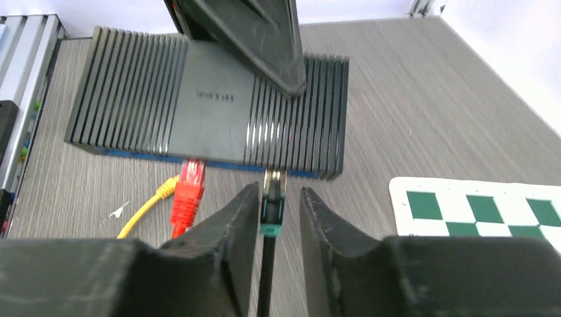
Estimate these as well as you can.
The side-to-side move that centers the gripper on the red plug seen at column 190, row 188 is 4.4 cm left.
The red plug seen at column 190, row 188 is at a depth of 14.6 cm.
